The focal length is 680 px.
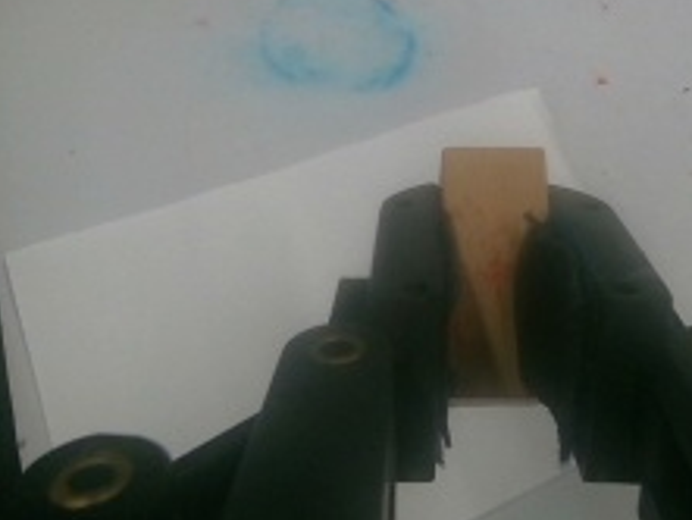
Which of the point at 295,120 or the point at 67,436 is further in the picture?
the point at 295,120

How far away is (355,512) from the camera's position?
2.15 inches

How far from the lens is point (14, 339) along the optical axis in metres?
0.17

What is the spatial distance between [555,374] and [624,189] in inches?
4.92

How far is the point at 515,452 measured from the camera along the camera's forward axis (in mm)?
161

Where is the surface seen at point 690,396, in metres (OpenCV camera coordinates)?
(0.033, 0.013, 0.063)

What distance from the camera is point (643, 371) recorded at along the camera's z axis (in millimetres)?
73

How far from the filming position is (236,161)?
194 mm

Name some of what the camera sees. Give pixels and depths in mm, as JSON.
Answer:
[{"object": "small wooden block", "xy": [493, 195], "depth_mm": 104}, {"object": "white paper sheet", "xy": [227, 305], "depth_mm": 177}]

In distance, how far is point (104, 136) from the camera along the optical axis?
19.7cm

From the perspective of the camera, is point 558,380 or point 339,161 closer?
point 558,380

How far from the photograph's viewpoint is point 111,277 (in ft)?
0.59

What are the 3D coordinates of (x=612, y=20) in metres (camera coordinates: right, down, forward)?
(0.091, -0.082, 0.219)

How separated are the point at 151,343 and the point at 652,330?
129 millimetres

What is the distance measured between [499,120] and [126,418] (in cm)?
12.9

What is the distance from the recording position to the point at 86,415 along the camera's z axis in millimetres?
166

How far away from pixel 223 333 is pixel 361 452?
11.7 cm

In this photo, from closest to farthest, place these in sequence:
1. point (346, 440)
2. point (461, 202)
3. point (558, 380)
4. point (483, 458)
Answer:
point (346, 440), point (558, 380), point (461, 202), point (483, 458)
